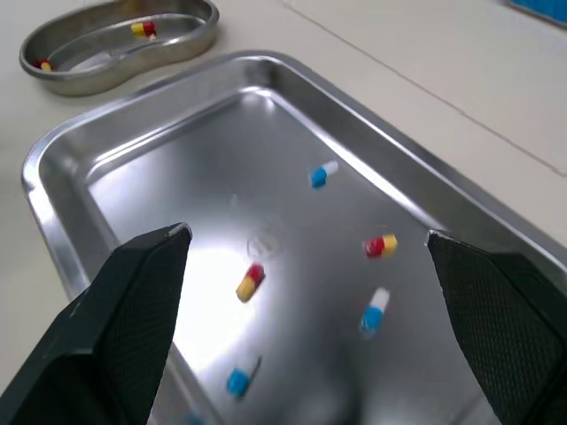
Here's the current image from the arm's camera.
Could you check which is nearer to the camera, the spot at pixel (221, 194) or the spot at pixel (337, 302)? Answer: spot at pixel (337, 302)
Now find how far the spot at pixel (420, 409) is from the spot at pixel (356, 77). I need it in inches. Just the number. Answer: 10.3
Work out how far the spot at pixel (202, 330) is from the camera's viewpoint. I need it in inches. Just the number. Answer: 7.2
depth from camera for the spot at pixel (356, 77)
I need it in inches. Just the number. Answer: 12.2
